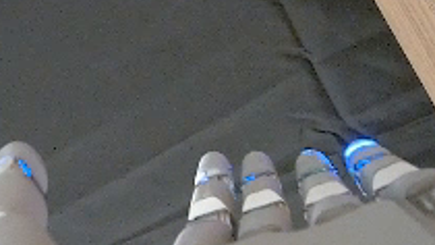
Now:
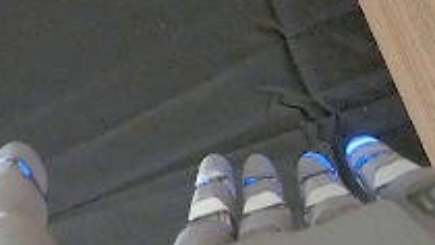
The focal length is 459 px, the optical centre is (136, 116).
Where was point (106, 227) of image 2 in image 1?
out of view
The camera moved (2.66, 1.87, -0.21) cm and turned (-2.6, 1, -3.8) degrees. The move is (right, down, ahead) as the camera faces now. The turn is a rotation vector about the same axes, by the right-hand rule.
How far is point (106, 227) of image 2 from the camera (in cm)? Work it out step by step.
Same point in image 1: out of view, so can't triangulate
Estimated depth: about 63.3 cm
